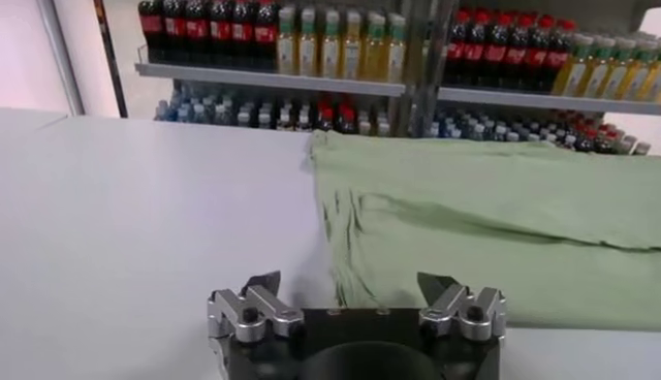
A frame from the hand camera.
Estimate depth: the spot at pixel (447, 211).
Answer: The depth is 33.0 cm.
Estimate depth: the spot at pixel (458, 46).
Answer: The depth is 108.9 cm.
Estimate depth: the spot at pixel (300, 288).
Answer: The depth is 24.2 cm.
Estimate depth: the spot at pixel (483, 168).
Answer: The depth is 43.4 cm.
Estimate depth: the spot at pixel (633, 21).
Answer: The depth is 137.2 cm.
